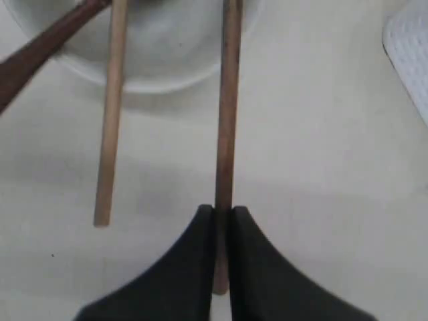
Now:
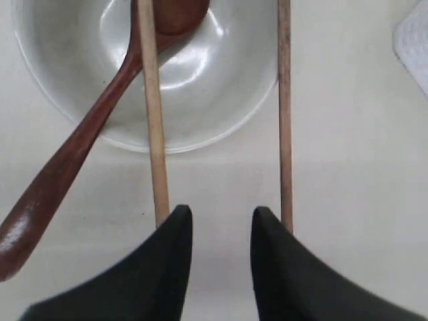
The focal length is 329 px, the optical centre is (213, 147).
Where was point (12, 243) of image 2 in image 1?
out of view
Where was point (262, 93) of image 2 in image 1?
hidden
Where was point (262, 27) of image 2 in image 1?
out of view
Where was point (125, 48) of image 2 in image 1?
out of view
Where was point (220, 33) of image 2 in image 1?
out of view
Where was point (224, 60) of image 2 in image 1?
[206, 19]
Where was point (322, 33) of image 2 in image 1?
[311, 12]
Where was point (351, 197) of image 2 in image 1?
[315, 186]
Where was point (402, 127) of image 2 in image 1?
[378, 123]
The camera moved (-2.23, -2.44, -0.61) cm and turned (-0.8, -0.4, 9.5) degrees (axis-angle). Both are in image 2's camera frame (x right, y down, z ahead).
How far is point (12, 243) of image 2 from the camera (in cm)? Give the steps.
In image 1: out of view, so can't triangulate
Depth ≈ 12.8 cm
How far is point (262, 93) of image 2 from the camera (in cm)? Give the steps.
In image 1: hidden, so can't triangulate
Depth ≈ 16.7 cm
